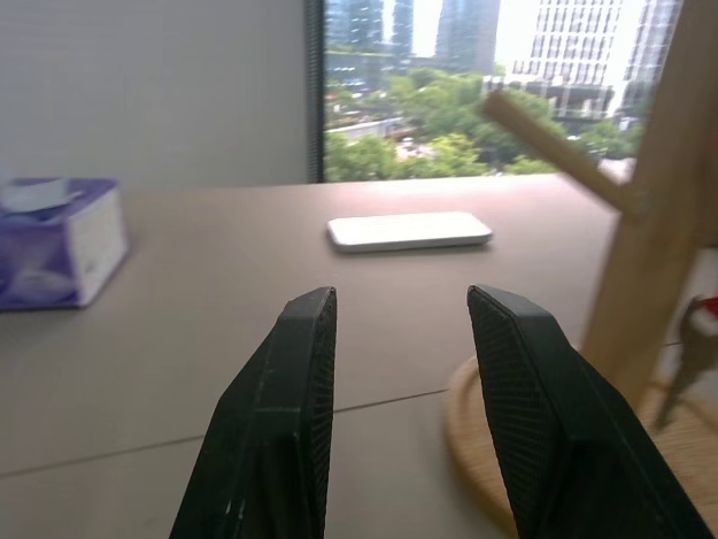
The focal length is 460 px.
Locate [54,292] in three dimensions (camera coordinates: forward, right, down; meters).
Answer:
(0.295, -0.199, 0.015)

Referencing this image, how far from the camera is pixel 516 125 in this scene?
0.419 ft

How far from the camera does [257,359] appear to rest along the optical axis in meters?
0.072

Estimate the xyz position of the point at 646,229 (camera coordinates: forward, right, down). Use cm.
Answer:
(14.3, 9.2, -1.3)

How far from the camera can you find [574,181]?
0.456ft

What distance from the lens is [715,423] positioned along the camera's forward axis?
0.202m

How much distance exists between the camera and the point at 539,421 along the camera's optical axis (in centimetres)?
6.5

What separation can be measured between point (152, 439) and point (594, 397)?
199mm

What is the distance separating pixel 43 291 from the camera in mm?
293

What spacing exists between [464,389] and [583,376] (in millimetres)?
167

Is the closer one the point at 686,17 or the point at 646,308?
the point at 686,17

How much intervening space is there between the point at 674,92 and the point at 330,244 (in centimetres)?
35.2

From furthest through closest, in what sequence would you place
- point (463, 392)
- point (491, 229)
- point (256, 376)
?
1. point (491, 229)
2. point (463, 392)
3. point (256, 376)

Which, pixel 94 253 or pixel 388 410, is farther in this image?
pixel 94 253

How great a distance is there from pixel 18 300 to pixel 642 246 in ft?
1.140

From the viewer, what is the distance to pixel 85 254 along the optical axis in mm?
308

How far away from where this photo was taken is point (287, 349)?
7.2cm

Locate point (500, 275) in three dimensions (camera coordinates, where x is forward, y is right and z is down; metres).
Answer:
(0.399, 0.124, 0.005)

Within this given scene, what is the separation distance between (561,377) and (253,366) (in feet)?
0.152

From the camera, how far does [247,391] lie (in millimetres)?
66

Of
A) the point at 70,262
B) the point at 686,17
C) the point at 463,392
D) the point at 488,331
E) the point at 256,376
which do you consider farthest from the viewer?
the point at 70,262

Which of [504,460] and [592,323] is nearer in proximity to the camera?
[504,460]

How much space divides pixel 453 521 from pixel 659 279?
0.368ft
